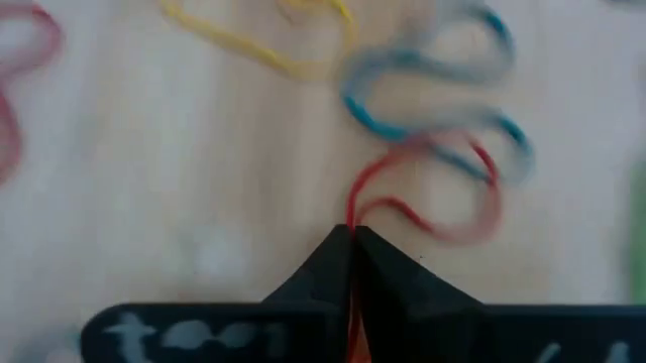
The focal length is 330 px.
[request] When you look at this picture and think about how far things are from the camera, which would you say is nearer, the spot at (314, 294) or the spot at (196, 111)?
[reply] spot at (314, 294)
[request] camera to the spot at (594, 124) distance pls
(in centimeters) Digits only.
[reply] 12.5
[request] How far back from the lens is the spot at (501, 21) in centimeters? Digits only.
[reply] 13.3
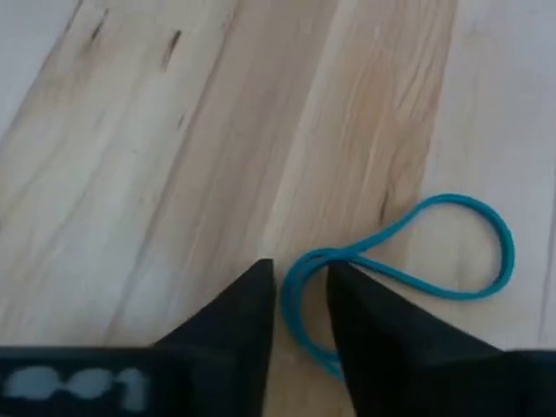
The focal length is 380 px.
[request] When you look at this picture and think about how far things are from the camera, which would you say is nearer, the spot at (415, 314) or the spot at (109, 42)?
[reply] spot at (415, 314)
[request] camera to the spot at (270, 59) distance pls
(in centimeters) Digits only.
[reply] 11.8
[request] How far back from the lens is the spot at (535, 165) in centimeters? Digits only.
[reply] 11.6
